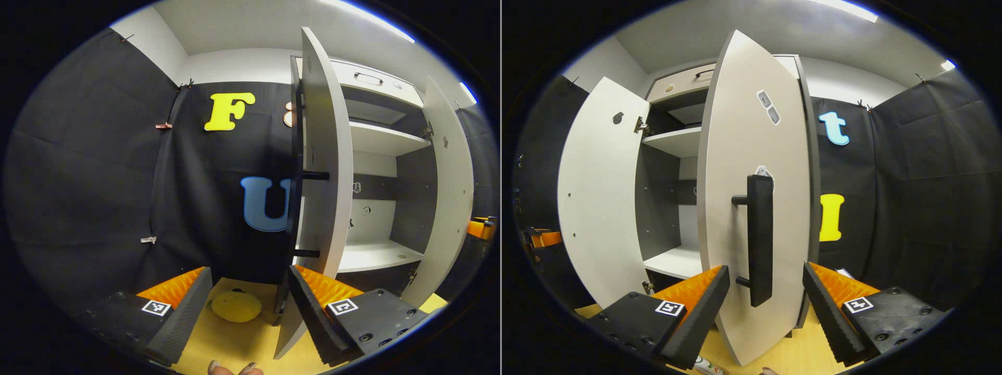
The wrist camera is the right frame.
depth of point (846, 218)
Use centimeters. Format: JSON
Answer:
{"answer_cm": 92.1}
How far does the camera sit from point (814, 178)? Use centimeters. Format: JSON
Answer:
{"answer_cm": 32.1}
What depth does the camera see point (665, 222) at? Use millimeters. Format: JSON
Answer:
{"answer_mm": 570}
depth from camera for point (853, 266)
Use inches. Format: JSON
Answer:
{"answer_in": 34.8}
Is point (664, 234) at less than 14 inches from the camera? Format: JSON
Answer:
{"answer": false}
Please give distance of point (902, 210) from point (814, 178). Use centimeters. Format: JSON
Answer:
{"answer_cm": 85.5}
